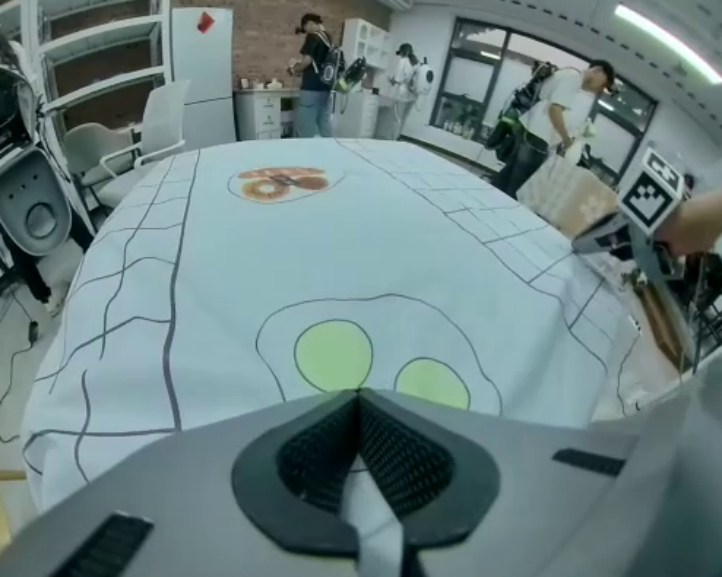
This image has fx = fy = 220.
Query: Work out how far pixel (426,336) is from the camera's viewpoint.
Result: Somewhere near 146 mm.
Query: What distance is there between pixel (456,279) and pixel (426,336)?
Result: It's about 71 mm.
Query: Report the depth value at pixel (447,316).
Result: Close to 158 mm.
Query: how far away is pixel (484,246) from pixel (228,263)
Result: Roughly 260 mm in a straight line.
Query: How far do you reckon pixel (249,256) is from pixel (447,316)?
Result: They're about 163 mm apart.
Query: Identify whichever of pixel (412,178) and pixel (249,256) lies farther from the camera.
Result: Looks like pixel (412,178).
